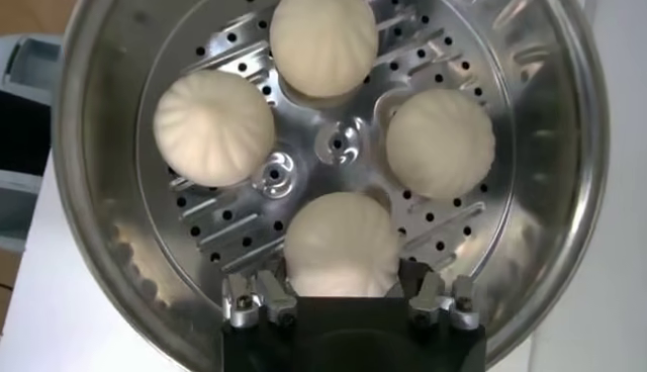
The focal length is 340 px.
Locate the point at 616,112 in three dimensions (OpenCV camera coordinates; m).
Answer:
(0.356, -0.095, 0.409)

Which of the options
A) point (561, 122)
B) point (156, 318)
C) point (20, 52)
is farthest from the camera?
point (20, 52)

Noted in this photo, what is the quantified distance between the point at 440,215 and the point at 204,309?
0.185m

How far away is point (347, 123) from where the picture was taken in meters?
0.254

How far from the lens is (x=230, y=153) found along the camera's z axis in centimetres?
20.7

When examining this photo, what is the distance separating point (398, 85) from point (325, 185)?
0.314 ft

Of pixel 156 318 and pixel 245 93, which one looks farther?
pixel 245 93

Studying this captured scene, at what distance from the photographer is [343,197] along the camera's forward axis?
9.40 inches

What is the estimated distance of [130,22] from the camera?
19.3 cm

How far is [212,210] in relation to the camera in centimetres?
24.3

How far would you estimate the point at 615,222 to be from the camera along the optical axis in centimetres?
41.9

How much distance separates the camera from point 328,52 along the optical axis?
0.213 m

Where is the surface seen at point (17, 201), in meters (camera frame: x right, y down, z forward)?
(-0.815, 0.031, 0.876)

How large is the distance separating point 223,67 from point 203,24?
33 mm

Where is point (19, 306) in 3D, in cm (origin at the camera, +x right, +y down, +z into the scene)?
(-33.0, 12.5, 35.8)

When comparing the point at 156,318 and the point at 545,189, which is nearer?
the point at 156,318

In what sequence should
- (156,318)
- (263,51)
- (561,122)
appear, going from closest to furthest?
(156,318) < (561,122) < (263,51)

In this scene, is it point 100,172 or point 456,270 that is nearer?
point 100,172

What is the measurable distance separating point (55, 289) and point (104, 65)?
1.004 feet

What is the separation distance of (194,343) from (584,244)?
0.239 metres

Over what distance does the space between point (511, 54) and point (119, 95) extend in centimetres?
26.2

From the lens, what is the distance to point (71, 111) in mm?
167

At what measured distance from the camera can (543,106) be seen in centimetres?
22.1
